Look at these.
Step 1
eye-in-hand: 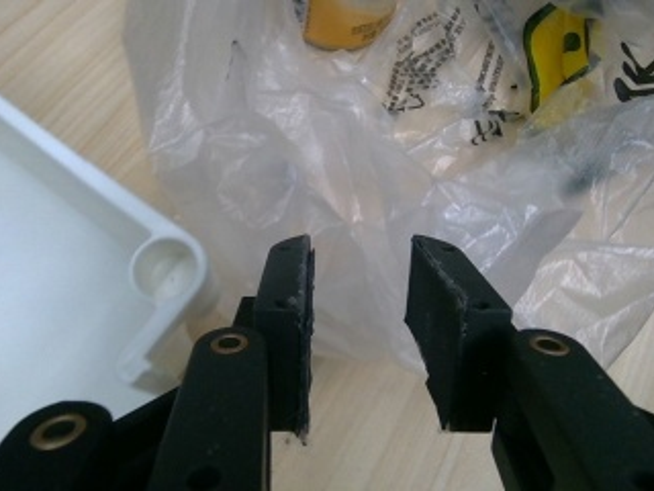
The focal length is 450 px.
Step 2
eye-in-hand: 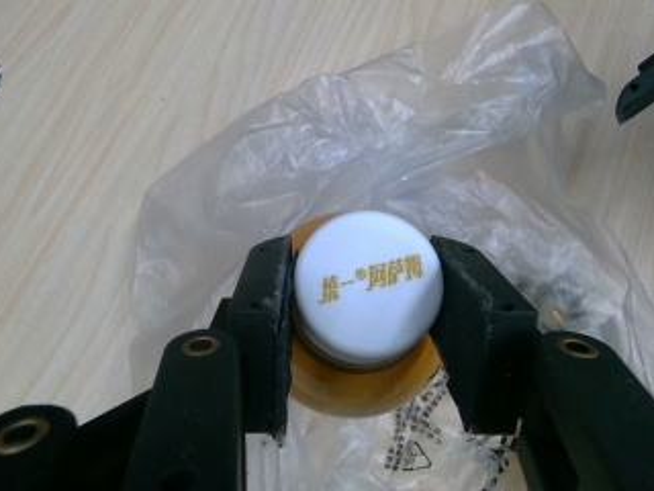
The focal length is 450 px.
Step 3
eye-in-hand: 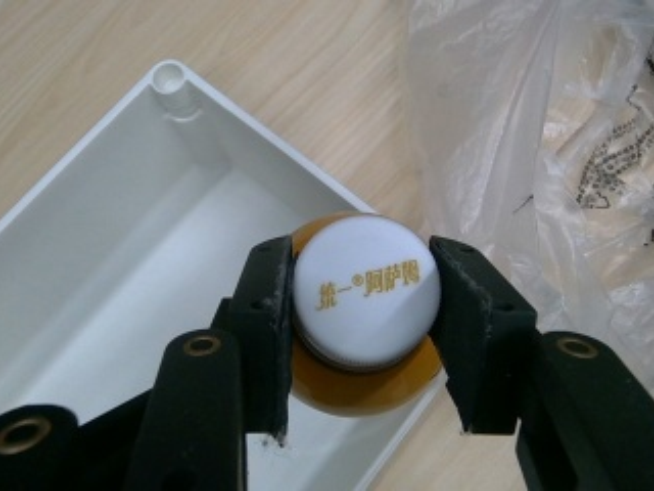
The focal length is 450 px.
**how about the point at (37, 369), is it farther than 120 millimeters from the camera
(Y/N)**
Y.

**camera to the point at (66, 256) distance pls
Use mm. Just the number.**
246

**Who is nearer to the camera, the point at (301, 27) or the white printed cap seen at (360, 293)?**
white printed cap seen at (360, 293)

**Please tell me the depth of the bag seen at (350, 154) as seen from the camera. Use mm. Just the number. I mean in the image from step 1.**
207

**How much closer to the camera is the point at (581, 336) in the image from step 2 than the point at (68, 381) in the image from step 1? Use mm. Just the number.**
106

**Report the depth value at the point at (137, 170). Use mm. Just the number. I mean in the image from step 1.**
209

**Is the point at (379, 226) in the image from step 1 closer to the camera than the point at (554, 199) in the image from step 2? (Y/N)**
Y.

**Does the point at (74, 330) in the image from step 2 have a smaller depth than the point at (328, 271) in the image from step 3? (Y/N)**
N.

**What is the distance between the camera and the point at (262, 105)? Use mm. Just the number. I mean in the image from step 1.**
207

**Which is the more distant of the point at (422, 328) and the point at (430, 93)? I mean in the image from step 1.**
point at (430, 93)

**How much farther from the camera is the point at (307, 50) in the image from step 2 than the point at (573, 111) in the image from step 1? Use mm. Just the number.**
105

